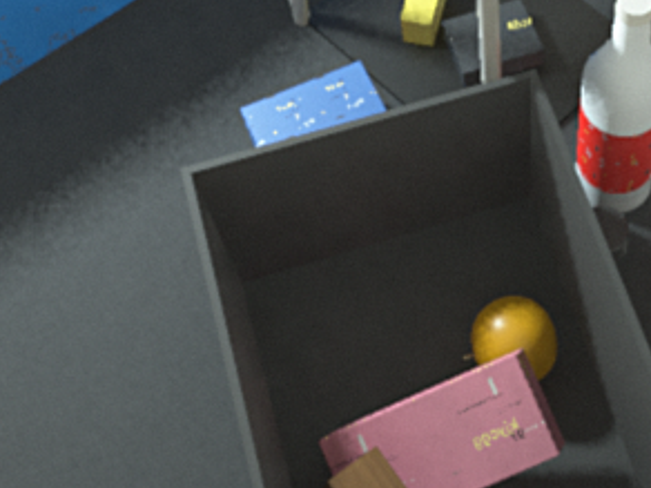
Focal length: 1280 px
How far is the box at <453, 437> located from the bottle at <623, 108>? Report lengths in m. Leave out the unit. 0.31
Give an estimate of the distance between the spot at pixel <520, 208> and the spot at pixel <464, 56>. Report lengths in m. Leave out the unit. 0.17
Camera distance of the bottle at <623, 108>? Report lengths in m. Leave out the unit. 1.06
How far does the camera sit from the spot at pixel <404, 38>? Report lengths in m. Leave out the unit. 1.34
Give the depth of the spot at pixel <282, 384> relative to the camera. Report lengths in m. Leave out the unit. 1.20
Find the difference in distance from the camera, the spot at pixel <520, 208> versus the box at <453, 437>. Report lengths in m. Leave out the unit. 0.18
